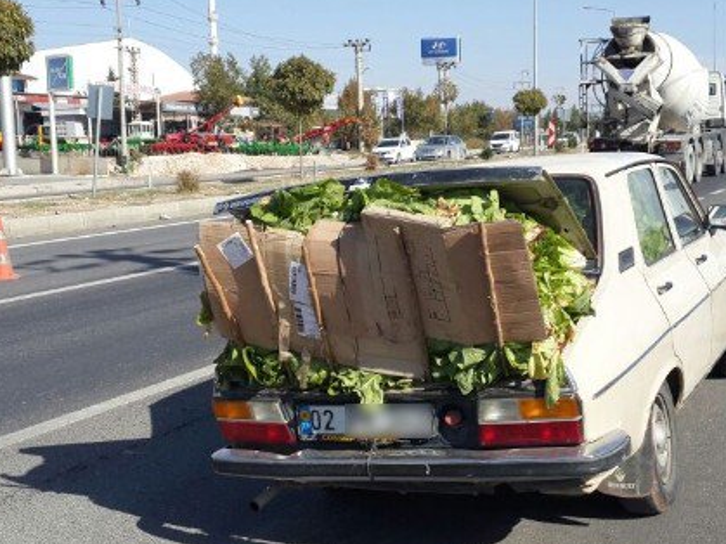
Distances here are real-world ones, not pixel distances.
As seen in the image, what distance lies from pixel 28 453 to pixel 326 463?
8.90 ft

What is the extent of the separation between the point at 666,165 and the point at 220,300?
298 cm

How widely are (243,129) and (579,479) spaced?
75561 mm

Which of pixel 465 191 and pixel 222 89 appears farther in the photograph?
pixel 222 89

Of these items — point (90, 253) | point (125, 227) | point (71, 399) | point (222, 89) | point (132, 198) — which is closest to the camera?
point (71, 399)

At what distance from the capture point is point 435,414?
456 cm

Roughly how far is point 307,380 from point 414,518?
1024 millimetres

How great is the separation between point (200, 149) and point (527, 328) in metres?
56.6

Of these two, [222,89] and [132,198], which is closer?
[132,198]

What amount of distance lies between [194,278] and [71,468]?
8.36 meters

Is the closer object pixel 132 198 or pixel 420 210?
pixel 420 210

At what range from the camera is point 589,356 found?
14.7ft

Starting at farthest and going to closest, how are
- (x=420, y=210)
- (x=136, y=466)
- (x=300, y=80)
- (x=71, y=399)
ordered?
(x=300, y=80) → (x=71, y=399) → (x=136, y=466) → (x=420, y=210)

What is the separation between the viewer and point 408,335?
14.9ft

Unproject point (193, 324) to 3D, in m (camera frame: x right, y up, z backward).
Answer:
(-1.60, -0.50, -10.89)

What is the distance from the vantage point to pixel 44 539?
5223 mm

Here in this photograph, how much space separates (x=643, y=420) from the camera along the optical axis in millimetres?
4787

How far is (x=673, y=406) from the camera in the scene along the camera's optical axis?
5403 mm

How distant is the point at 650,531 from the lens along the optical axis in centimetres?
495

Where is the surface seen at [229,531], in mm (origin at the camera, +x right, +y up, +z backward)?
(-605, -1175, -5241)

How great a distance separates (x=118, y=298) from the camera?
1299 cm

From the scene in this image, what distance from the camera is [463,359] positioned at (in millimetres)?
4413

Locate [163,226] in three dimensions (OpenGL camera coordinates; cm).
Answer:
(-418, 96, -2432)
